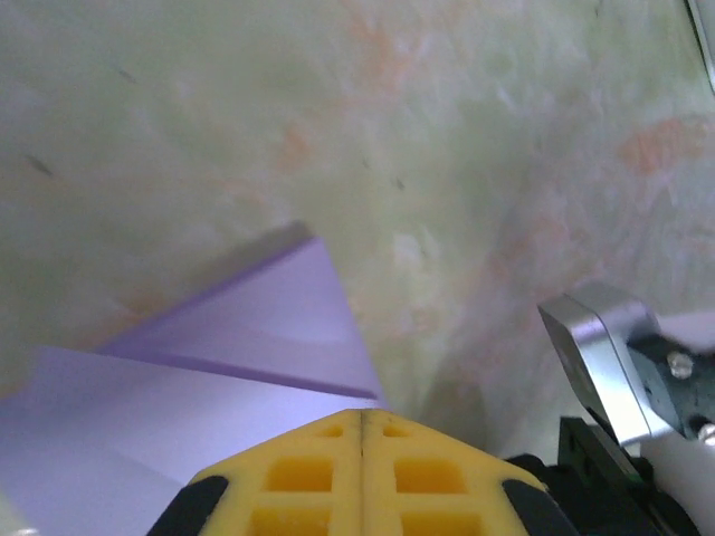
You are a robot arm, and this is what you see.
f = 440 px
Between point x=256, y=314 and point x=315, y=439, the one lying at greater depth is point x=256, y=314.
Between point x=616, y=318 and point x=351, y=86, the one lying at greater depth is point x=351, y=86.
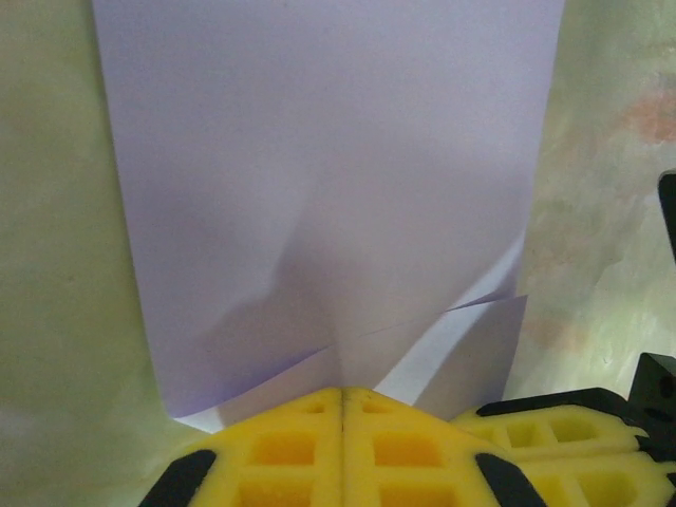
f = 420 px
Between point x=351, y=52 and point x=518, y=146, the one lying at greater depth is point x=518, y=146.
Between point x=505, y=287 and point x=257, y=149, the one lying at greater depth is point x=505, y=287.
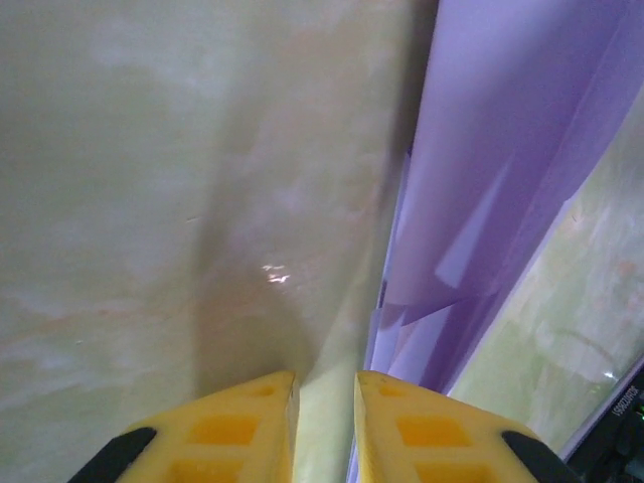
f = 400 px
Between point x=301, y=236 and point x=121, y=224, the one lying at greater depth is point x=301, y=236.
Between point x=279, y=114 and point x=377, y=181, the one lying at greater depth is point x=377, y=181.
